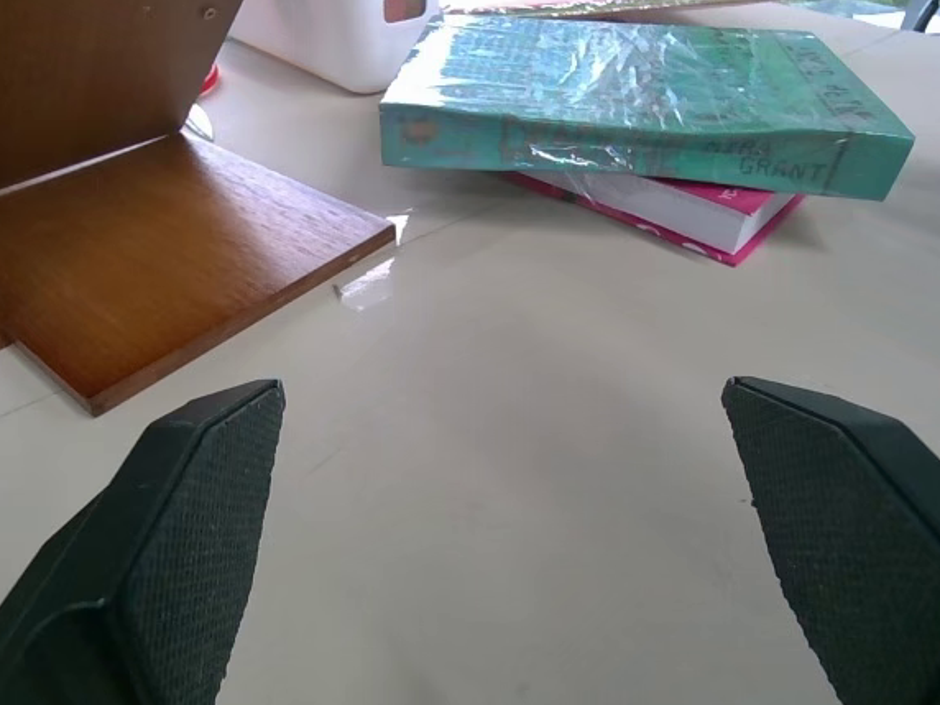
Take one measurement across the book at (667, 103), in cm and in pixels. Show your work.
Physical size ~ 23.0 cm
Edges: (393, 84), (901, 120)
Apparent size = sqrt((901 - 393)**2 + (120 - 84)**2) = 509 px
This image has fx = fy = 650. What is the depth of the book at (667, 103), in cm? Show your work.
Distance = focal length * physical size / apparent size = 650 * 23.0 / 509 = 29.4 cm
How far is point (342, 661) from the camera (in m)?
0.145
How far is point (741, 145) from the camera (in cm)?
28.0
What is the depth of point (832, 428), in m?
0.074
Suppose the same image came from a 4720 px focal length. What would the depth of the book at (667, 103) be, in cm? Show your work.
Distance = focal length * physical size / apparent size = 4720 * 23.0 / 509 = 213.3 cm
